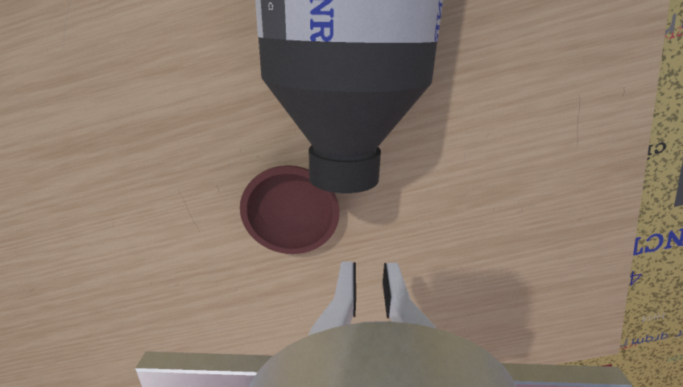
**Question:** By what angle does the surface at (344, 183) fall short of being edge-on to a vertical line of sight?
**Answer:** 89 degrees

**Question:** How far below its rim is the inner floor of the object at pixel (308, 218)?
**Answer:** 0.3 inches

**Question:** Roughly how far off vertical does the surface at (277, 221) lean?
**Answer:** 90 degrees

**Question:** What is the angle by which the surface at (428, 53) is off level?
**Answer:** 55 degrees

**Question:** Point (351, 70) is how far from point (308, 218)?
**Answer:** 4.2 inches

